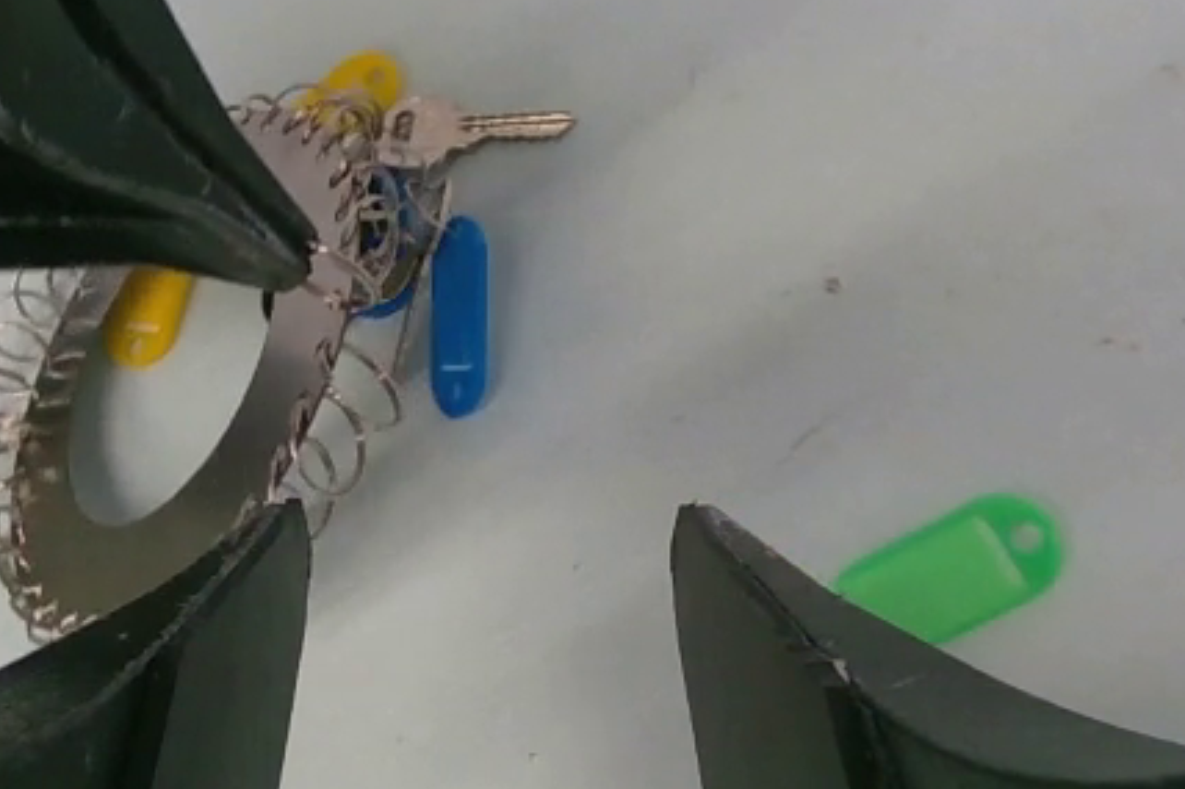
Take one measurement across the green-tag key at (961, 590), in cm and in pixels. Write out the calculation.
Physical size: about 2.2 cm
Edges: (929, 524), (979, 626)
Apparent size = sqrt((979 - 929)^2 + (626 - 524)^2) = 114 px
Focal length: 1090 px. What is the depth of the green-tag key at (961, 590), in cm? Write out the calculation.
Distance = focal length * physical size / apparent size = 1090 * 2.2 / 114 = 21.0 cm
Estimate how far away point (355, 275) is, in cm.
23.9
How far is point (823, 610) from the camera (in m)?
0.103
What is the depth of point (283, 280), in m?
0.213
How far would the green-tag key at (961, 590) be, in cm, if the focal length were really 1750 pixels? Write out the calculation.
Distance = focal length * physical size / apparent size = 1750 * 2.2 / 114 = 33.8 cm
